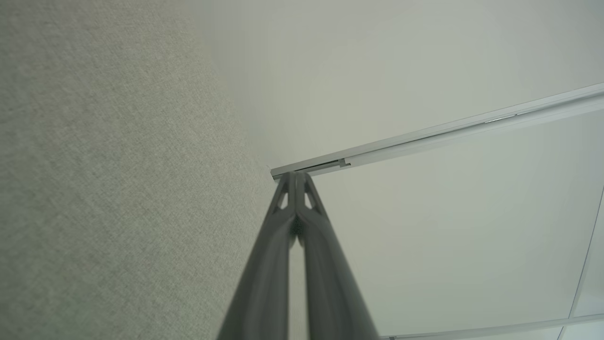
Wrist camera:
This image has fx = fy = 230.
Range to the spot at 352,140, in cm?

69.7 cm.

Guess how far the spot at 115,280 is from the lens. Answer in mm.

144 mm.

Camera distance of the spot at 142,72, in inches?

8.0 in.

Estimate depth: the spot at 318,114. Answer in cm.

67.4 cm.

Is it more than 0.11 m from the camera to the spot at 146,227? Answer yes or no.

Yes.

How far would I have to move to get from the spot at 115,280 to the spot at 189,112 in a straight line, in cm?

16.8 cm.

